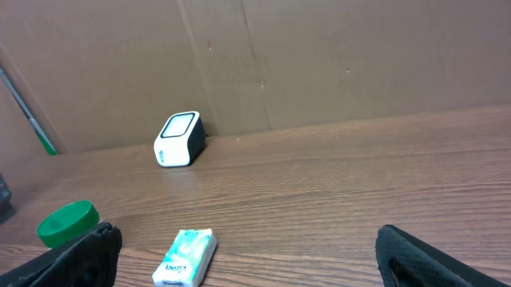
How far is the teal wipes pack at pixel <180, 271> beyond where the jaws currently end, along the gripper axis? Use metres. 0.129 metres
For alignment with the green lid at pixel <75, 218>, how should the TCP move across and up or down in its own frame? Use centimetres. 23.1 centimetres left and 15.6 centimetres down
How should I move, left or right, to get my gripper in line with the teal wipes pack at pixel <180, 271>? Left
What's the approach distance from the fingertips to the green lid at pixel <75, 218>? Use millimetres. 187 millimetres
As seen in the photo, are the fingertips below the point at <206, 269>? No
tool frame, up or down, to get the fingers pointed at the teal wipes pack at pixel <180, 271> Down
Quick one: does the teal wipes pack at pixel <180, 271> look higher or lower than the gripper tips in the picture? Lower
